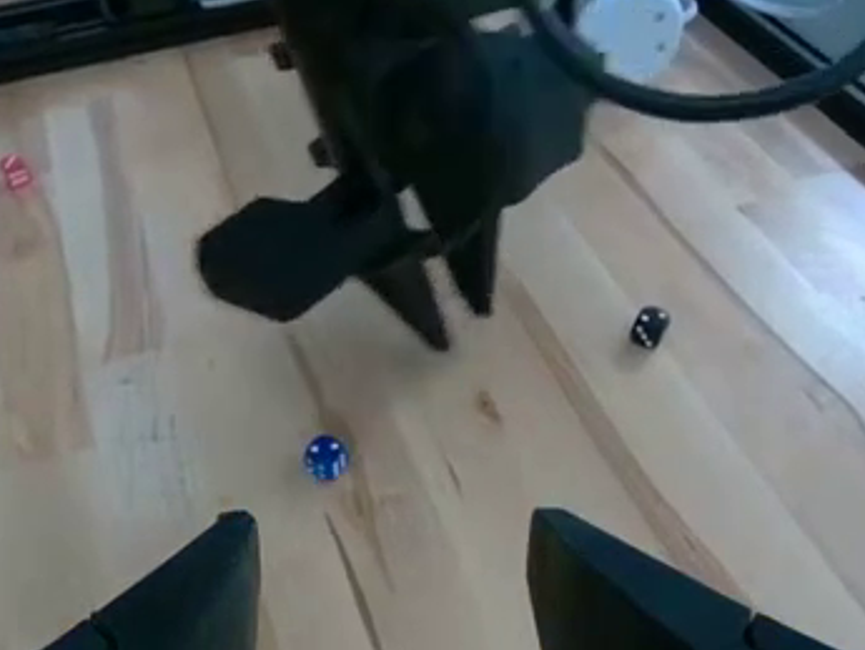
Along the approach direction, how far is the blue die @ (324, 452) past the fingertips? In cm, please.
Roughly 22.3 centimetres
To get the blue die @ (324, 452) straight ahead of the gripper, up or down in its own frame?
Down
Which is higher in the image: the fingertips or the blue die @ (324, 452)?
The blue die @ (324, 452)
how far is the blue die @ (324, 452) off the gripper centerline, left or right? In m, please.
Left 0.015 metres
